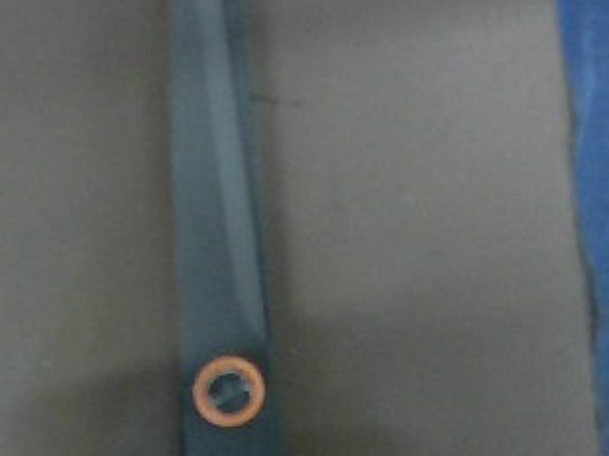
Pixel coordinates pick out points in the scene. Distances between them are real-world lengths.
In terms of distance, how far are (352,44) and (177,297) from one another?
4.8 cm

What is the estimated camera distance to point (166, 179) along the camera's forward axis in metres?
0.143

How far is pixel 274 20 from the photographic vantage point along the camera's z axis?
144 mm

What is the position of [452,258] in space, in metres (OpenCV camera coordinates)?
(0.024, 0.005, 0.151)

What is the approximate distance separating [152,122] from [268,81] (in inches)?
0.76

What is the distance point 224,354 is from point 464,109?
54 millimetres

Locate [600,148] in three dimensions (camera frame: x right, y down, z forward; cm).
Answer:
(4.7, -1.2, 15.4)

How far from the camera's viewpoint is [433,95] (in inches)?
5.86

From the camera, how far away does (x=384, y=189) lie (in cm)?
14.9

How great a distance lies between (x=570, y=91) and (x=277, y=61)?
47 millimetres

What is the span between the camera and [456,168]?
15.0 cm

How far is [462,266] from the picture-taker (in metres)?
0.152

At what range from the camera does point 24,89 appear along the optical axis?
0.139 metres

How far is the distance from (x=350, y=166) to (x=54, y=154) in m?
0.047

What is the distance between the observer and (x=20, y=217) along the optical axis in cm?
14.0

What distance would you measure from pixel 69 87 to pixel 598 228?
3.45 inches

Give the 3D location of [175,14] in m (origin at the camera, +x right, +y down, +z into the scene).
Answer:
(-0.020, -0.033, 0.141)

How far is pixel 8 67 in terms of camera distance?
0.453ft
